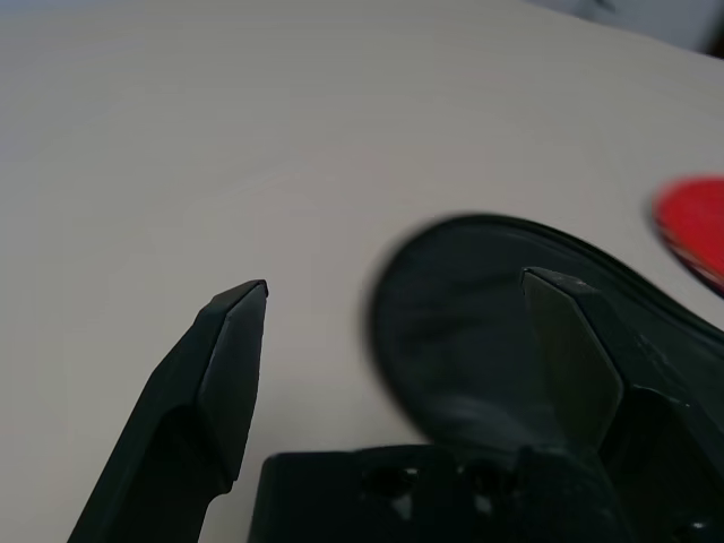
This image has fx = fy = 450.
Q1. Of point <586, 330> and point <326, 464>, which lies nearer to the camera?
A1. Point <326, 464>.

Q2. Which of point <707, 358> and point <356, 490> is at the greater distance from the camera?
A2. Point <707, 358>.

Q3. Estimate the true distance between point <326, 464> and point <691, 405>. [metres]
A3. 0.063 m.

